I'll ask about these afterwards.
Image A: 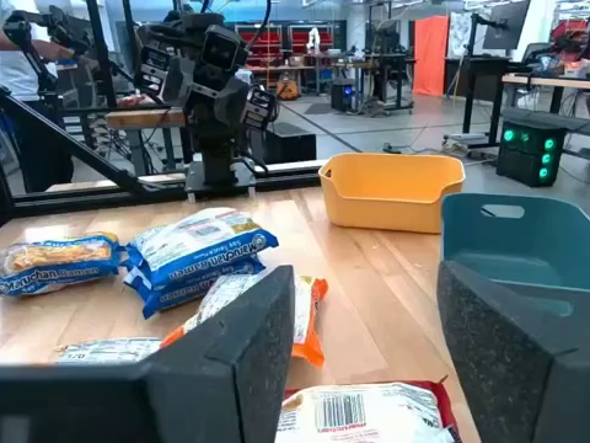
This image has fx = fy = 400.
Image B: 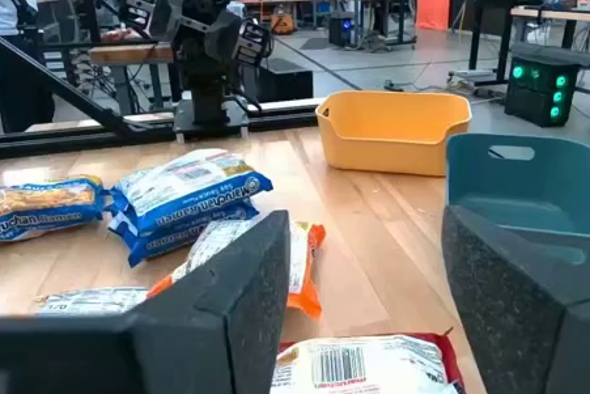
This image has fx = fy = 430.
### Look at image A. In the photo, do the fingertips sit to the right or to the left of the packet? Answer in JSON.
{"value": "right"}

